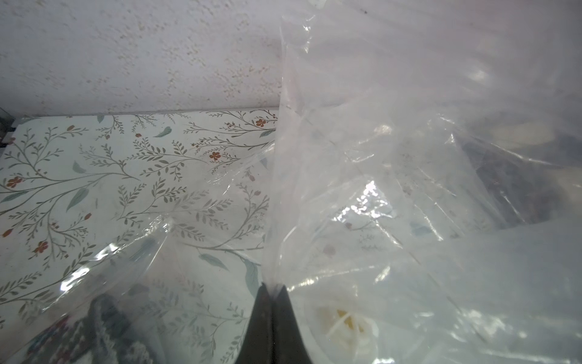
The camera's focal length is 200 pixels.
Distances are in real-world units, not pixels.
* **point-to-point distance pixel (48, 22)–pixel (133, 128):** 13.1 cm
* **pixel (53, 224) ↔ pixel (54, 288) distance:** 7.2 cm
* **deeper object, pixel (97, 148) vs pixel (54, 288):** Pixel (97, 148)
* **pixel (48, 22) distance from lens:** 23.3 cm
